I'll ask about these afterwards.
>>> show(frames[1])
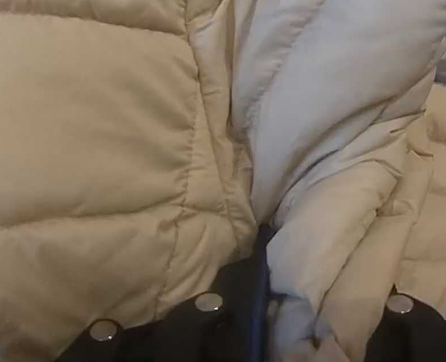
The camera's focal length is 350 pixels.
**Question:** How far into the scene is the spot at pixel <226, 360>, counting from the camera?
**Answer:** 0.069 m.

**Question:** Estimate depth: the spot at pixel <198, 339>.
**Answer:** 0.069 m.

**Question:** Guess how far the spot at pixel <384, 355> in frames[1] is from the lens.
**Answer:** 0.064 m.

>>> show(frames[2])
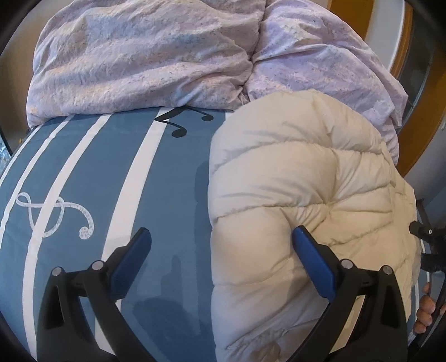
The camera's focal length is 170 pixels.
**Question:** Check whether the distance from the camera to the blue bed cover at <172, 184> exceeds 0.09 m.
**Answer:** Yes.

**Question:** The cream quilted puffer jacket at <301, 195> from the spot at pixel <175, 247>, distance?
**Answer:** 0.122 m.

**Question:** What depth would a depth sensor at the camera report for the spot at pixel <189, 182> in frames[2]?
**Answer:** 0.203 m.

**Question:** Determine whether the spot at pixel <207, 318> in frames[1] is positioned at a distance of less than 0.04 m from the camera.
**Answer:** No.

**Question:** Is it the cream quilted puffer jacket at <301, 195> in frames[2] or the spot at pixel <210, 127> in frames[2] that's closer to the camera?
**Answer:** The cream quilted puffer jacket at <301, 195> in frames[2].

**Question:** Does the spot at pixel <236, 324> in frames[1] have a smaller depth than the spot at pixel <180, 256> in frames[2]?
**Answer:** Yes.

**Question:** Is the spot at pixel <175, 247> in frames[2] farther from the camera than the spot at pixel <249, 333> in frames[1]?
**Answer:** Yes.

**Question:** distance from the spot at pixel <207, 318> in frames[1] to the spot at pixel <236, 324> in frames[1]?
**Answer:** 0.007 m.

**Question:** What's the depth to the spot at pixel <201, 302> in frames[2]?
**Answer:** 0.122 m.

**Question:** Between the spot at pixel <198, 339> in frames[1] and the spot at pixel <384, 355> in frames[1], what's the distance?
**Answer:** 0.040 m.

